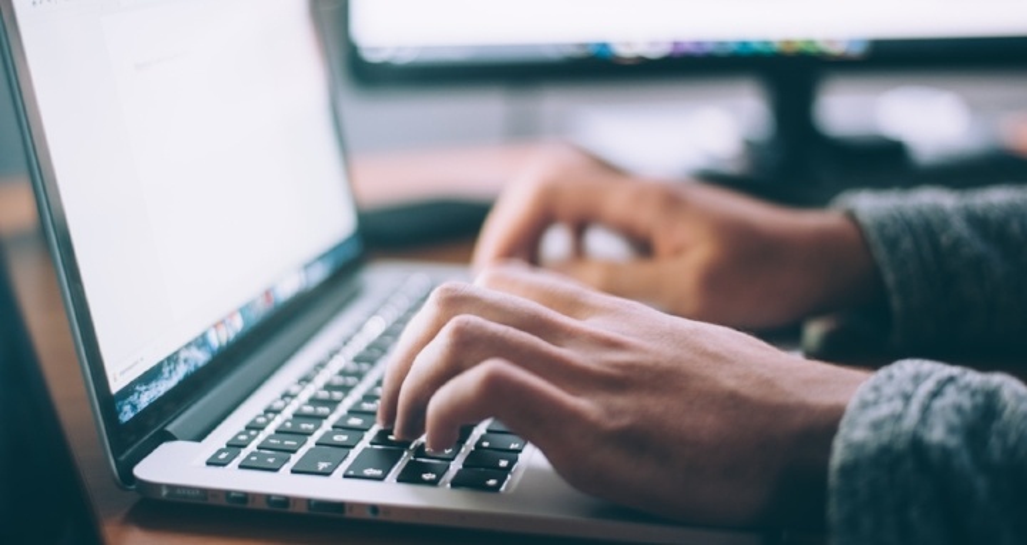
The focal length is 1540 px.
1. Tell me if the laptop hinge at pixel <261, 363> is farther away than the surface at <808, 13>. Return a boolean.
false
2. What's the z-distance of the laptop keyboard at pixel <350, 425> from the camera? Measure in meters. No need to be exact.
0.68 meters
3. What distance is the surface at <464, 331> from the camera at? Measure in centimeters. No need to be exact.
63 centimeters
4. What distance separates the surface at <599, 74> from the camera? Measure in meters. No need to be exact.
1.08 meters
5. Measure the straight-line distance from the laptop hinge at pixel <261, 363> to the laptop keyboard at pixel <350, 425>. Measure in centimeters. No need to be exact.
10 centimeters
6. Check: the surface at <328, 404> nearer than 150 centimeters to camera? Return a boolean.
true
